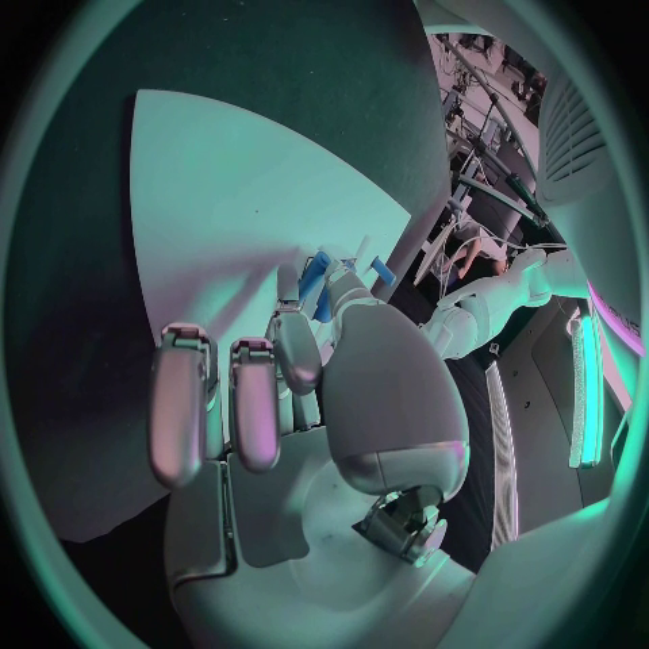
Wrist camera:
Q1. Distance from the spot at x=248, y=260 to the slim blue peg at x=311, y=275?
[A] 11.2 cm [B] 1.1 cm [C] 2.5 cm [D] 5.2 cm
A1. D

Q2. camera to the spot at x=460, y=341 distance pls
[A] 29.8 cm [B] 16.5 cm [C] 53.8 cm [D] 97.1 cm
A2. A

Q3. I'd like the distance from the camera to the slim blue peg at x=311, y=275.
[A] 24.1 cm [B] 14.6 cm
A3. B

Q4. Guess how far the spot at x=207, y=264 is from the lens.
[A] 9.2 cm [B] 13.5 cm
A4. A

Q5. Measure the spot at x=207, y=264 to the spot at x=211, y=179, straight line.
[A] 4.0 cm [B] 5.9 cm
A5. A

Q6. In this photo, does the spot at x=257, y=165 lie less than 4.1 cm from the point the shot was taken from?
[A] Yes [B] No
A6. B

